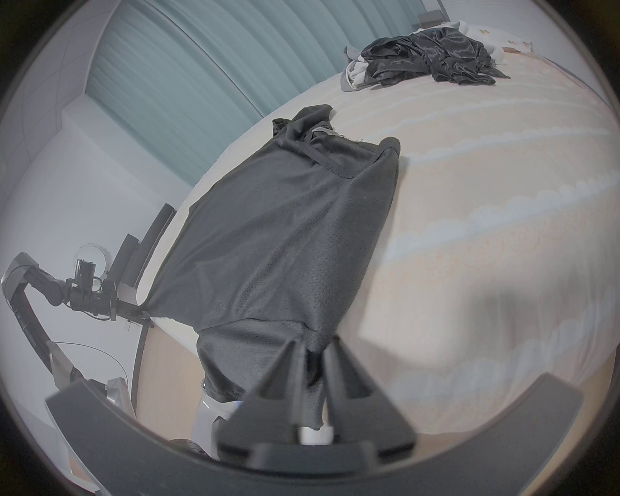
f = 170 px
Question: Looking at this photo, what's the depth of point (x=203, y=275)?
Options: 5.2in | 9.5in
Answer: 9.5in

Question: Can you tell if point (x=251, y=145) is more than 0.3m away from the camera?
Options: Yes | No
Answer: Yes

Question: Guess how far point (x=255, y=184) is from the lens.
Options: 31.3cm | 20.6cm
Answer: 31.3cm

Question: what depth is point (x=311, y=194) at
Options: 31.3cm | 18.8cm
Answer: 18.8cm

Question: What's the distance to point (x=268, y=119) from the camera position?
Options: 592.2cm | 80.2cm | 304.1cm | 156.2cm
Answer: 80.2cm

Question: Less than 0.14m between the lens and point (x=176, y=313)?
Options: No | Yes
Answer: No

